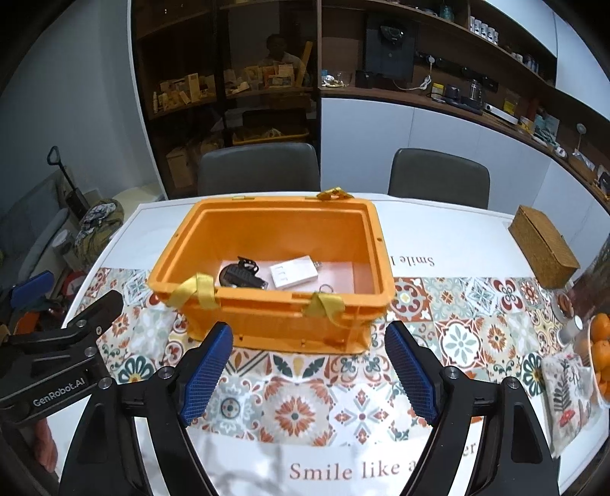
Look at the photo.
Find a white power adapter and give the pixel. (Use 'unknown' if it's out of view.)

(294,273)

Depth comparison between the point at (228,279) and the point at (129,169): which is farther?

The point at (129,169).

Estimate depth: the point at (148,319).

About 14.4 inches.

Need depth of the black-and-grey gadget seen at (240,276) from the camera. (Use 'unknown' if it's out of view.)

About 14.2 inches.

